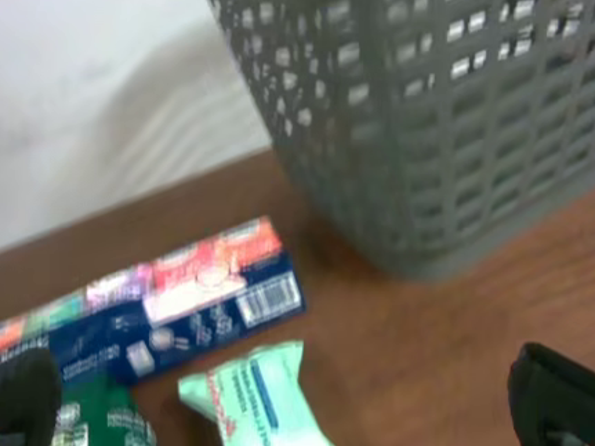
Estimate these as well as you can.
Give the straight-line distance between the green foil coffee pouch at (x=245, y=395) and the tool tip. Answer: Distance from the claw tips to the green foil coffee pouch at (x=245, y=395) is estimated at 18.1 cm.
